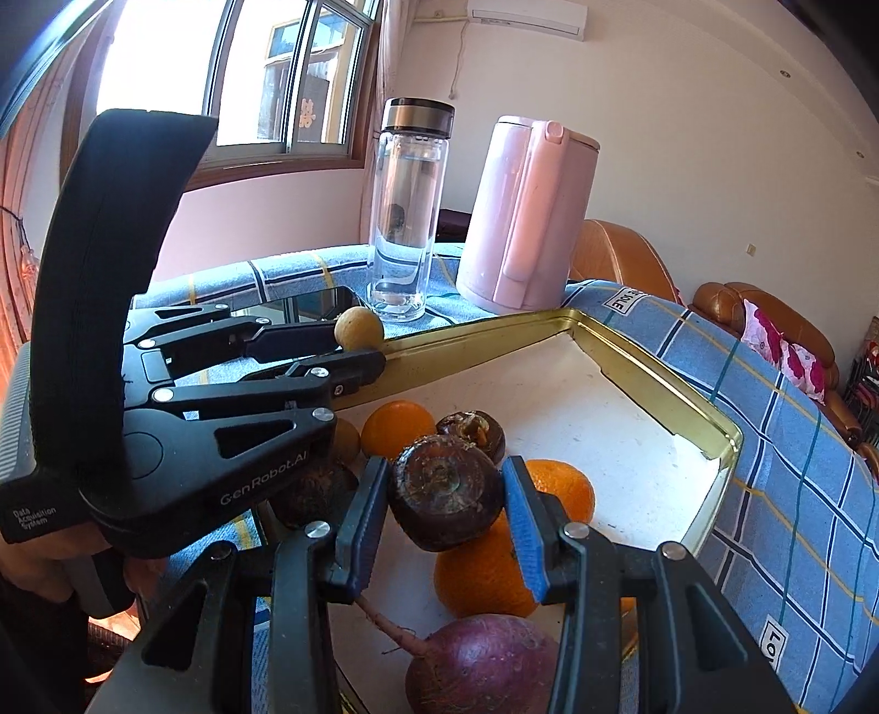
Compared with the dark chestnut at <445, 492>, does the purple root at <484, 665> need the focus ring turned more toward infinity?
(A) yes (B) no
(B)
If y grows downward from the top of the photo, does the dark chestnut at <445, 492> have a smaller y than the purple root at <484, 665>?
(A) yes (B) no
(A)
